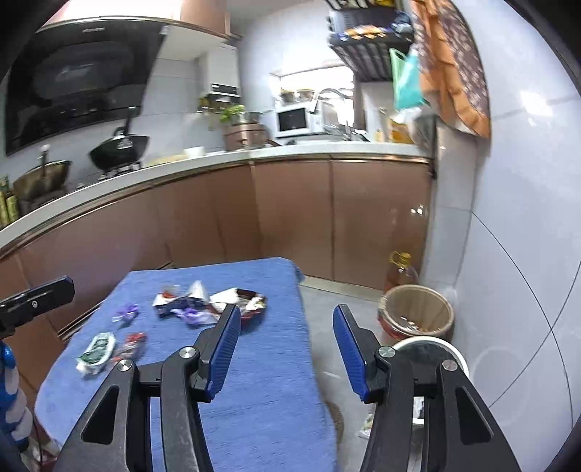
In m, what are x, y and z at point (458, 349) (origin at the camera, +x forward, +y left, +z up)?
(0.487, -0.530, -0.297)

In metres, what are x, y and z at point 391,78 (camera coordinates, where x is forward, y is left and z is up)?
(0.957, -0.651, 1.080)

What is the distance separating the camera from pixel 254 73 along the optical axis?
1.388 m

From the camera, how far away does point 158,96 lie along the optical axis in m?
1.012

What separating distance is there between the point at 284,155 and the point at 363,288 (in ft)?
2.606

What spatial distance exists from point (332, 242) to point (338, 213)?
157 millimetres

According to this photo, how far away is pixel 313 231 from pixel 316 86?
121.5 centimetres

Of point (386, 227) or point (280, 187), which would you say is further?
point (280, 187)

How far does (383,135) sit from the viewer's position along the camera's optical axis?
3.799 ft

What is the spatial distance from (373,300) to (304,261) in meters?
0.437

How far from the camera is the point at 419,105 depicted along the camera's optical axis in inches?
18.32

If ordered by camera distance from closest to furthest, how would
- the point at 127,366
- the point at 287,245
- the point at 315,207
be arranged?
the point at 127,366
the point at 315,207
the point at 287,245

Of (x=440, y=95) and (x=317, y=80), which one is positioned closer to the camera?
(x=440, y=95)

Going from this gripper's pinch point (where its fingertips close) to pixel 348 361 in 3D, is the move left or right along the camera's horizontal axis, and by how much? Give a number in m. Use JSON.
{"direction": "right", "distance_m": 0.025}

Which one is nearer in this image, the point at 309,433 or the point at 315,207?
the point at 309,433

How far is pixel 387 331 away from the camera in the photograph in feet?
2.068

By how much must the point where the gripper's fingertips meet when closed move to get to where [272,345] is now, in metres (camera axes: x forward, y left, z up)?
(0.241, 0.027, -0.127)

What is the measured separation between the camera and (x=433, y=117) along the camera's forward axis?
1.647 feet

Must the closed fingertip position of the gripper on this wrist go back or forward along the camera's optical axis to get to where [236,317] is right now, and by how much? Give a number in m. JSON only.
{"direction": "back", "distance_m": 0.019}

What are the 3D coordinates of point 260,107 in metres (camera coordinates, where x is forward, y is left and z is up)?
(1.518, 0.215, 1.168)

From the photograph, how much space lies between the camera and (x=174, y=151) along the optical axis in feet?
4.109

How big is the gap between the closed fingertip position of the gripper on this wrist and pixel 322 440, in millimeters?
219

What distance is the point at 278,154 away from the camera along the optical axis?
1038 millimetres

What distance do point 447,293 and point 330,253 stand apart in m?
0.617

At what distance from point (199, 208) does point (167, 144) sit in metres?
0.714

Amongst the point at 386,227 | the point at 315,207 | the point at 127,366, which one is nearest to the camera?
the point at 127,366

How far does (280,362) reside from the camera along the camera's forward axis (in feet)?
1.093
